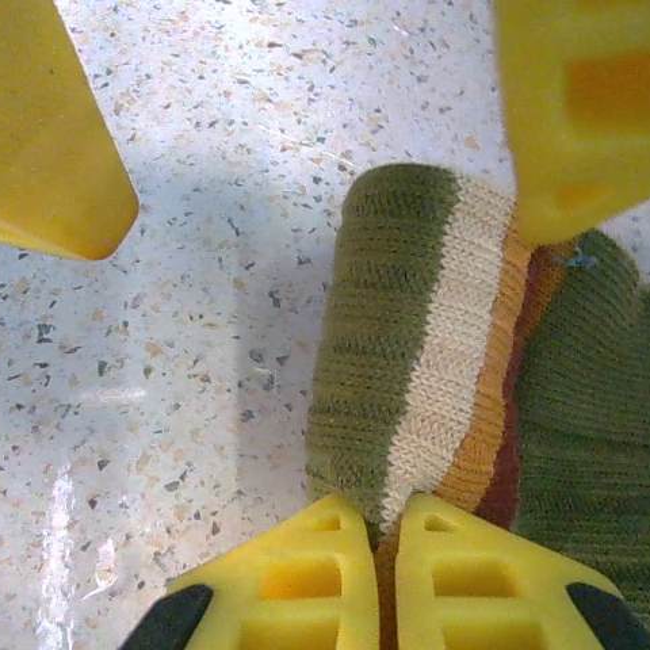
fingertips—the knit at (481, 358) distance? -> 3.4 cm
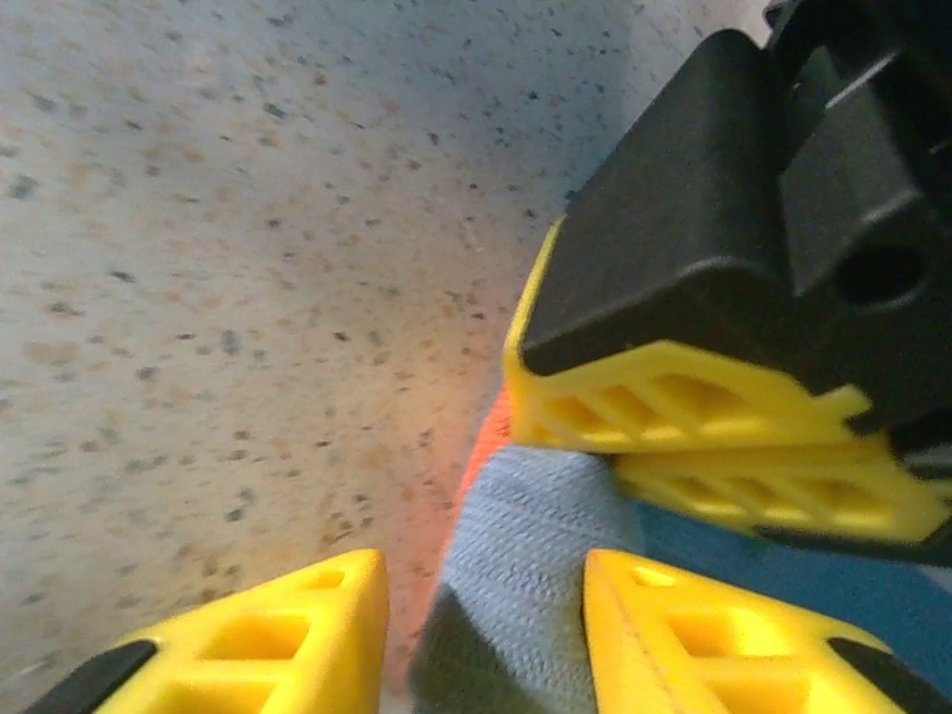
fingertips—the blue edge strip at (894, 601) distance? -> 15.1 cm
